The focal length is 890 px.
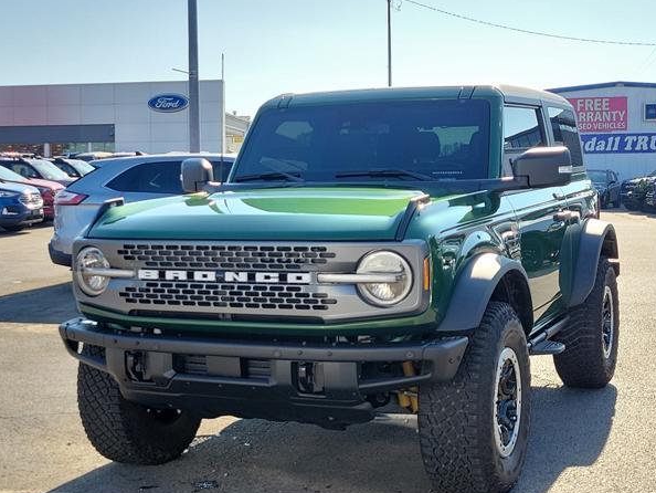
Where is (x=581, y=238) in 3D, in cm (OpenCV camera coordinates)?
(167, -5, 590)

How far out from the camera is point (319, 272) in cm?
361

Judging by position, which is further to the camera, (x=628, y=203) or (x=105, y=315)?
(x=628, y=203)

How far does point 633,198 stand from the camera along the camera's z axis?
28.0m

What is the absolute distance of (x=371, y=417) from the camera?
3763 millimetres

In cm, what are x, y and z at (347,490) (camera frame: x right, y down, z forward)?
(9, 117, 432)

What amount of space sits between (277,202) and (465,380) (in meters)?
1.21

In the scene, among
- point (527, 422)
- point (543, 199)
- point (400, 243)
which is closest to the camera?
point (400, 243)

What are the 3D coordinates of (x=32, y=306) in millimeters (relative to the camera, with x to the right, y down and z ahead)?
(-3258, 664, 9888)

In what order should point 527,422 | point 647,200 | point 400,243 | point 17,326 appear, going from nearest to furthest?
point 400,243, point 527,422, point 17,326, point 647,200

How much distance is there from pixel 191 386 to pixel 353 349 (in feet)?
2.47

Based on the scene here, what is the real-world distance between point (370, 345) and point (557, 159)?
1.65 meters

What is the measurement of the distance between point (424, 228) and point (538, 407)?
102 inches

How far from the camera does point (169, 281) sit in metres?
3.87

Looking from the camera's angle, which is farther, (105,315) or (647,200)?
(647,200)

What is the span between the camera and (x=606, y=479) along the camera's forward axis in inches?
174

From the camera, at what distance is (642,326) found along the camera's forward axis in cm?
846

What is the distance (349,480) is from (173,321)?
4.21ft

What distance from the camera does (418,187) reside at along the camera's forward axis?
4.69 m

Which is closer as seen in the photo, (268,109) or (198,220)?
(198,220)

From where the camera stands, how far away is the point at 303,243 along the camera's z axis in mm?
3624

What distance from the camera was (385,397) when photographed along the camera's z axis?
3989mm

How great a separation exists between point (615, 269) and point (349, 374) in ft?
11.5
